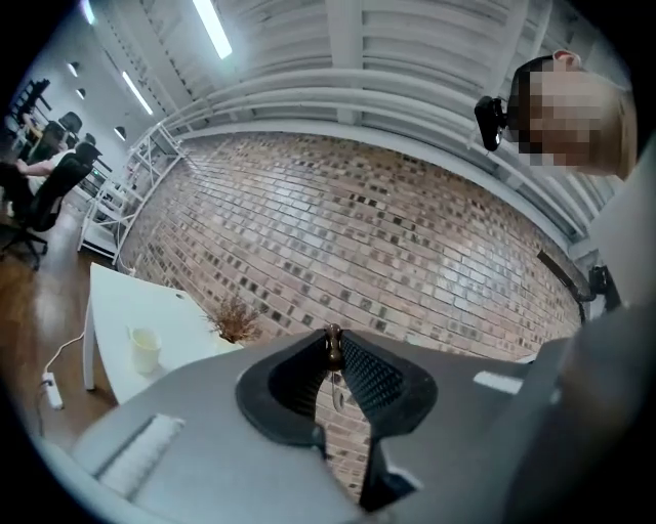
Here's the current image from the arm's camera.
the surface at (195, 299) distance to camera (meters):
0.76
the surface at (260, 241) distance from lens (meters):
0.85
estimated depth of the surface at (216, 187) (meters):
1.08
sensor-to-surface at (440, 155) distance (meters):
1.00
